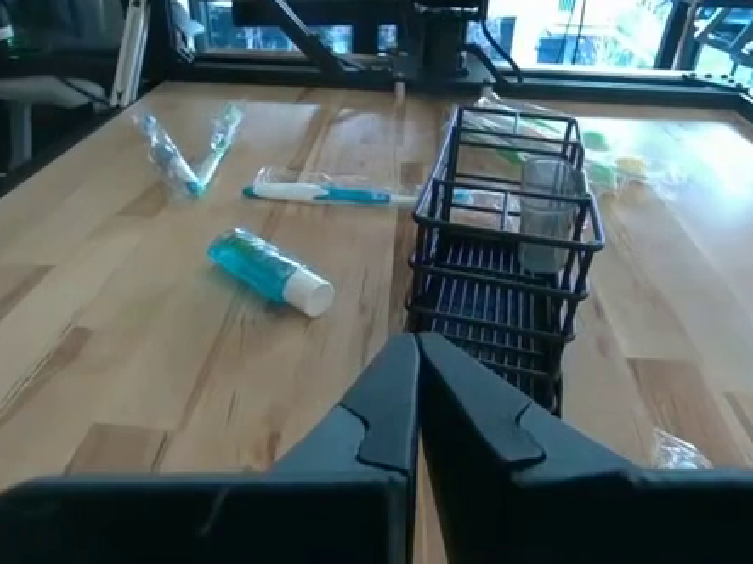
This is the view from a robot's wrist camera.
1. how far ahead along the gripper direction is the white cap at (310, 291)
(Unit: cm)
18.4 cm ahead.
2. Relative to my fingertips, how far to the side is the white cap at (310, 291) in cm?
That's 4.5 cm to the left.
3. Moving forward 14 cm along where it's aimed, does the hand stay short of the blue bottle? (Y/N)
Y
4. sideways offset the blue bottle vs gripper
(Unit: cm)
Probably 8.5 cm to the left.
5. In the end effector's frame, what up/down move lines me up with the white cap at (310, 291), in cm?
You'd move 7.0 cm down.
